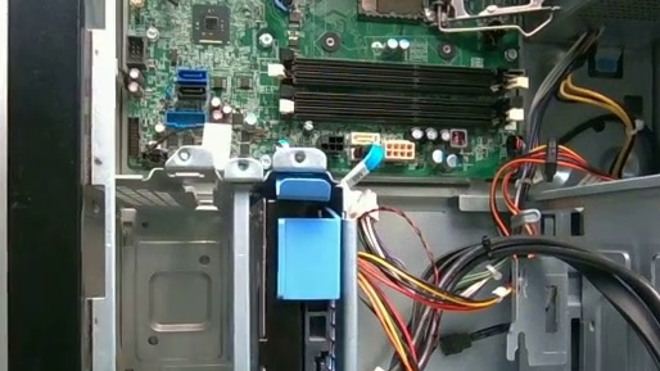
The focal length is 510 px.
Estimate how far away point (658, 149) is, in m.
0.338
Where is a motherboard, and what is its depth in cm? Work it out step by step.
Position in the image: (275, 35)
Endpoints: (125, 51), (519, 51)
Size in pixels = 519 - 125 = 394 px
Real size: about 24.1 cm
Distance from the camera = focal length * real size / size in pixels = 510 * 24.1 / 394 = 31.2 cm
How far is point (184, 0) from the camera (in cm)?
29.2
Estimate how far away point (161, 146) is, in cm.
28.9
